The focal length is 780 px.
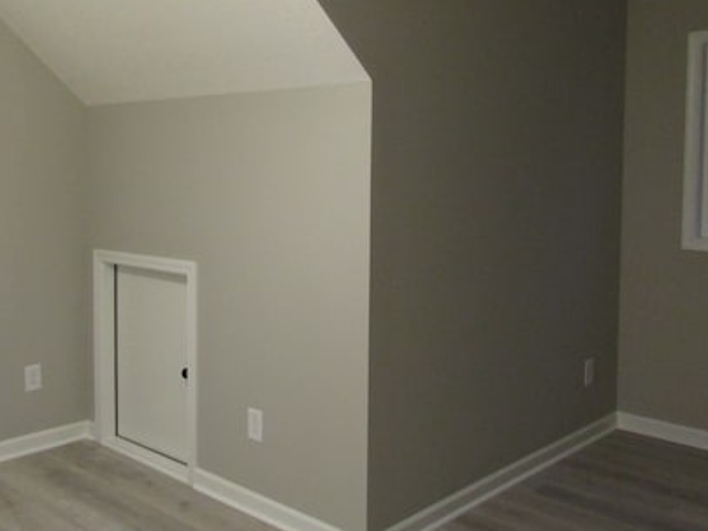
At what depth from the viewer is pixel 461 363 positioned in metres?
3.21

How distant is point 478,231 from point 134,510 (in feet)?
5.86

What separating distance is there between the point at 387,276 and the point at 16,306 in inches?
74.7

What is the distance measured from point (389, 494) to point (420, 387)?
1.32 ft

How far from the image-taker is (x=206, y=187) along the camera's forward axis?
322 centimetres

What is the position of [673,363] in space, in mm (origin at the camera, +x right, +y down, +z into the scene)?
(1599, 481, 4173)

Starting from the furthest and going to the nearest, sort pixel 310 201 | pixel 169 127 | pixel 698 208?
pixel 698 208, pixel 169 127, pixel 310 201

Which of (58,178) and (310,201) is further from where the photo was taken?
(58,178)

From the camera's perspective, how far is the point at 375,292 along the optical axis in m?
2.75

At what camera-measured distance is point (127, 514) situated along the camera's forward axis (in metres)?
3.12

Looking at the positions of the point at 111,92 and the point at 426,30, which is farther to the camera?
the point at 111,92

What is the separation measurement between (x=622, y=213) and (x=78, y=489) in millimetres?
2997

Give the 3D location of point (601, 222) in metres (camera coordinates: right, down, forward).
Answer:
(1.24, -0.22, 4.08)

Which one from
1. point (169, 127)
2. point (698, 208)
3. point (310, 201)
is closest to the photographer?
point (310, 201)

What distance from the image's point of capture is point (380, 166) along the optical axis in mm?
2707

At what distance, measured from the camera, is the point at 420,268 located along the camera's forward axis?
9.69 ft

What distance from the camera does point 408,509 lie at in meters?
3.01

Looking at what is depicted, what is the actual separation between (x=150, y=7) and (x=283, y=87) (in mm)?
579

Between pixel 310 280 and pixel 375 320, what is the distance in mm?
296

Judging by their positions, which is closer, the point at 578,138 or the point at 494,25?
the point at 494,25

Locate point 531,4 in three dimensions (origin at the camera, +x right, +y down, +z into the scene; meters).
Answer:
(0.76, -1.13, 3.40)

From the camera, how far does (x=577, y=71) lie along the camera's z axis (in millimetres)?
3752

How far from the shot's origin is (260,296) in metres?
3.05
